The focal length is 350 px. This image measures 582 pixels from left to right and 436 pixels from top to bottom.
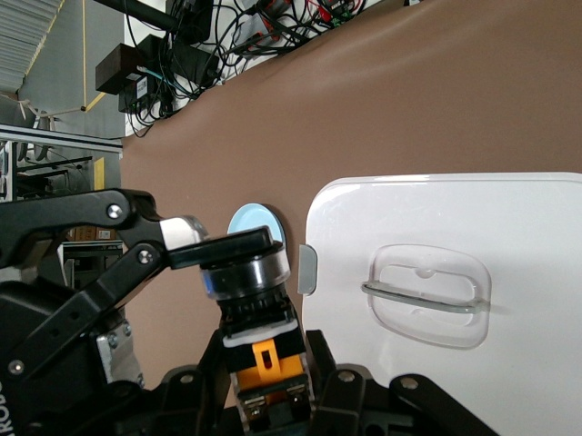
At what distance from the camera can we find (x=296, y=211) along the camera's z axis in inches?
26.94

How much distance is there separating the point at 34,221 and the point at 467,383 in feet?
1.175

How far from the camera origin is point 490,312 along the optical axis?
1.015ft

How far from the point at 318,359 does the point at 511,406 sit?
271 mm

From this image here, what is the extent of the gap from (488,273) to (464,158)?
0.214m

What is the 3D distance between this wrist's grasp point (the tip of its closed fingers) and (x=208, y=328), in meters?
0.734

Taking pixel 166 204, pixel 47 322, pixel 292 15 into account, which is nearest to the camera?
pixel 47 322

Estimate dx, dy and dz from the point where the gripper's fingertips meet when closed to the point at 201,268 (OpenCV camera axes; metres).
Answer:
(-0.024, -0.041, -0.029)

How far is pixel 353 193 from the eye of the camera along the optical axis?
40.5 cm

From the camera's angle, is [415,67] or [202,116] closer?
[415,67]

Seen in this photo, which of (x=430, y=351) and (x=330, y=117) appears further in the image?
(x=330, y=117)

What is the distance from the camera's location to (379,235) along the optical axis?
38.3 centimetres

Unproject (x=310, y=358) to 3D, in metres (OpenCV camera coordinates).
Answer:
(0.007, 0.055, 0.140)

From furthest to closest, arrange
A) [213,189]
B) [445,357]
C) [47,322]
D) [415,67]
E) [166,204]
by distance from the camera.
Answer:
1. [166,204]
2. [213,189]
3. [415,67]
4. [445,357]
5. [47,322]

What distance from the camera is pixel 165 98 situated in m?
1.032

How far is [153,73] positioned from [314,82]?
0.610m

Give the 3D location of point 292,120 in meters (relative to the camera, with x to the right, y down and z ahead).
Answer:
(-0.002, -0.196, 0.694)

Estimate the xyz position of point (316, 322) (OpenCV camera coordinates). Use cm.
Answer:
(2.9, 12.9, 44.4)

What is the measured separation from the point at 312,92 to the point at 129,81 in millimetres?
748

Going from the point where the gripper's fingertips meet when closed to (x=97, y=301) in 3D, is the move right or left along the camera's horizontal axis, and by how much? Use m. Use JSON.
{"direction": "left", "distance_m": 0.060}

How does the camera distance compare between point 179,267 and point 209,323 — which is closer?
point 179,267

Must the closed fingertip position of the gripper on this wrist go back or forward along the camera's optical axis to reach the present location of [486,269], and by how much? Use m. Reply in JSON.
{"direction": "forward", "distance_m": 0.148}

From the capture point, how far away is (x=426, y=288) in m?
0.348

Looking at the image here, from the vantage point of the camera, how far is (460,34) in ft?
1.555

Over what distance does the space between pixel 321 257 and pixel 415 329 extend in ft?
0.443

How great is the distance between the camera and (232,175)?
83.1 cm

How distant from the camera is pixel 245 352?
13.1cm
